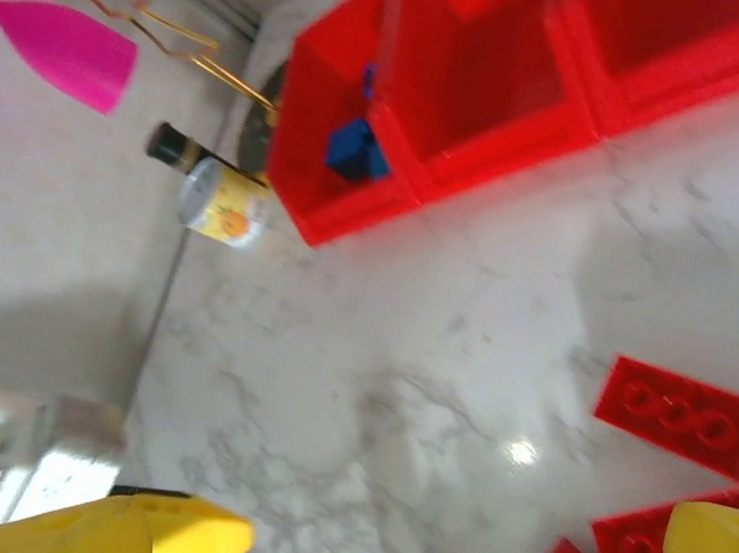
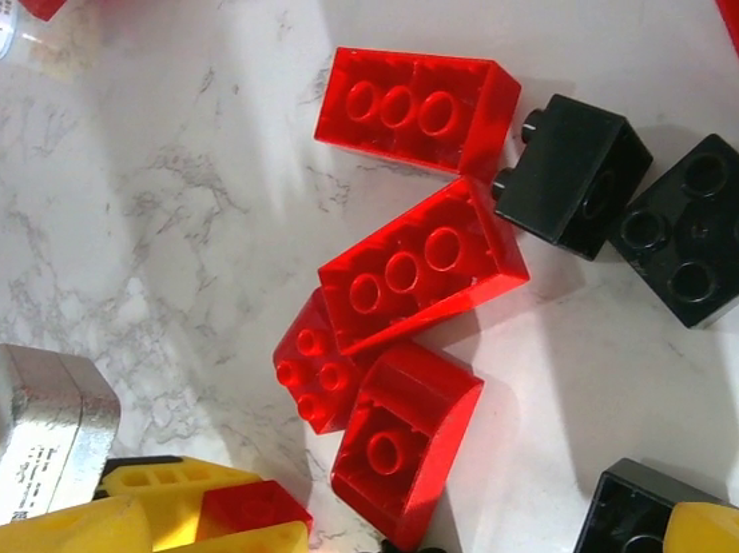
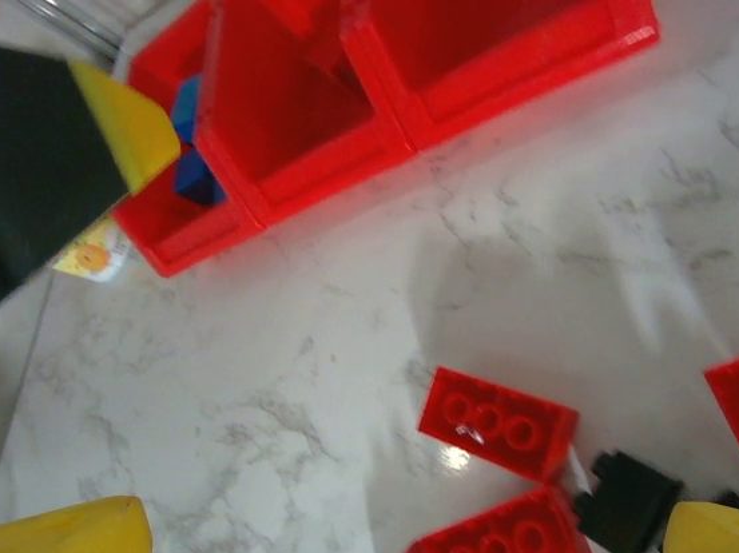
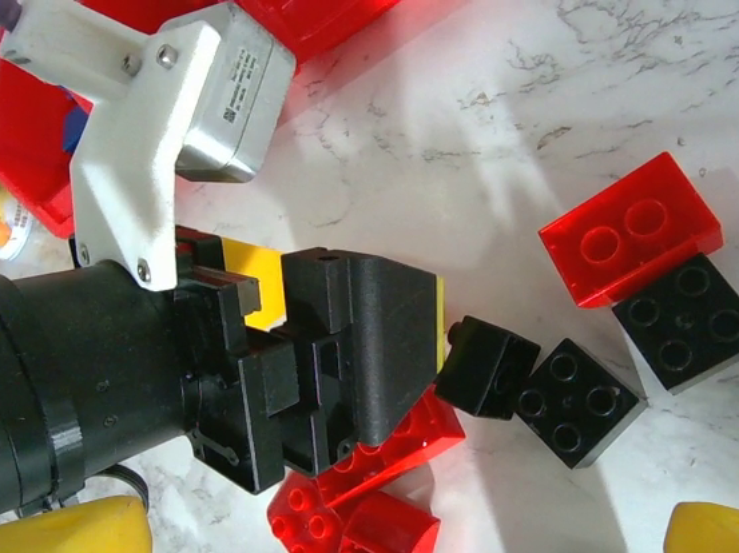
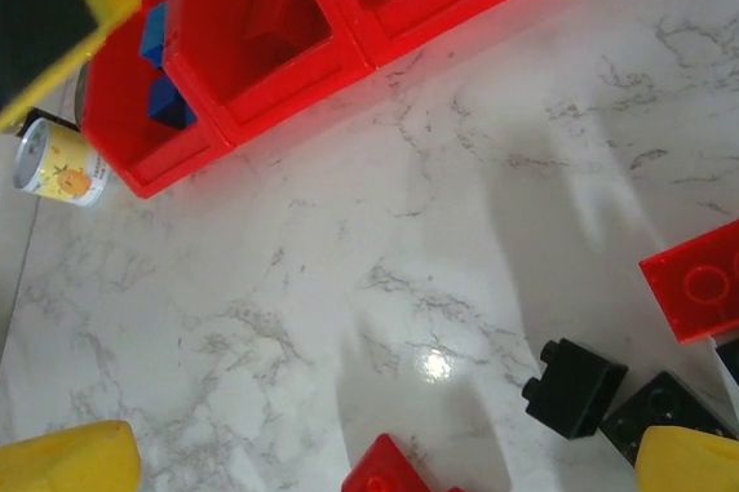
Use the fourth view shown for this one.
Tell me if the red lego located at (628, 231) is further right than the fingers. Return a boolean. True
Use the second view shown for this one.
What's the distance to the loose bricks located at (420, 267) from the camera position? Approximately 6.2 inches
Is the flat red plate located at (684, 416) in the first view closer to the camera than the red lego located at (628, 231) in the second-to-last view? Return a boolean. False
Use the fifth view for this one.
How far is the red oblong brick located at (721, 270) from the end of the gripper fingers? Approximately 5.6 inches
